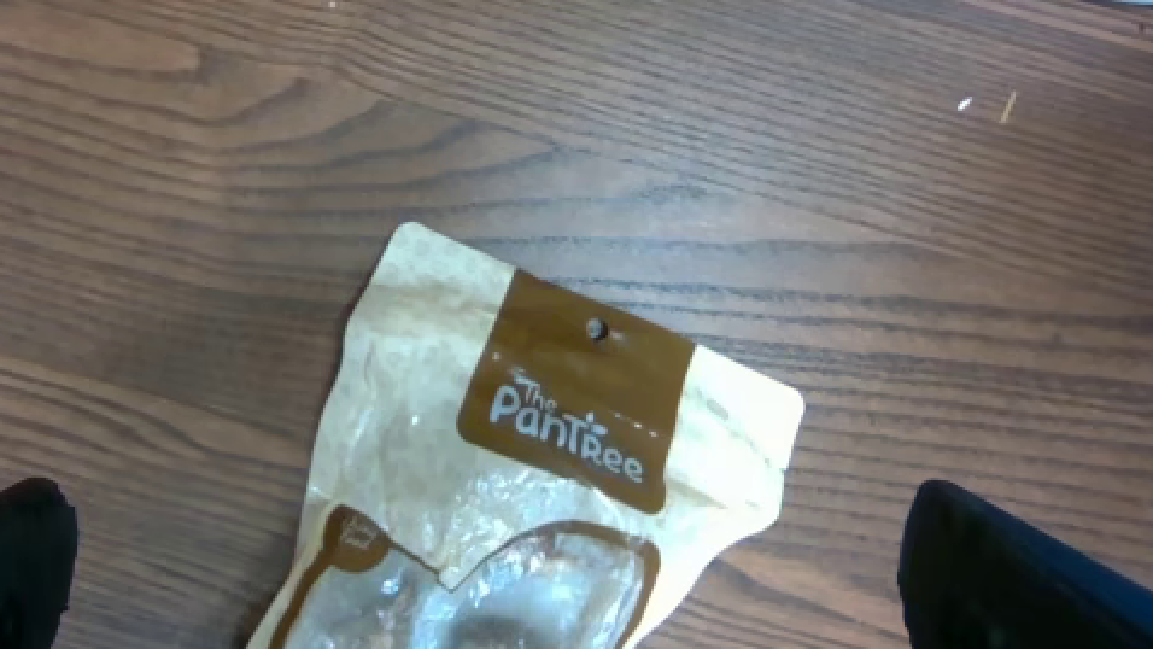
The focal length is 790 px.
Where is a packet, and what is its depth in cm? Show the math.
Location: (553, 449)
Edge pixels: (315, 452), (687, 593)
Size in the image = √((687 − 315)² + (593 − 452)²) = 398 px
True size ≈ 13.8 cm
Depth = focal length × true size / size in the image = 790 × 13.8 / 398 = 27.4 cm
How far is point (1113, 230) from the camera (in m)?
0.290
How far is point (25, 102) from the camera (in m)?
0.281
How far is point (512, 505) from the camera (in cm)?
26.6
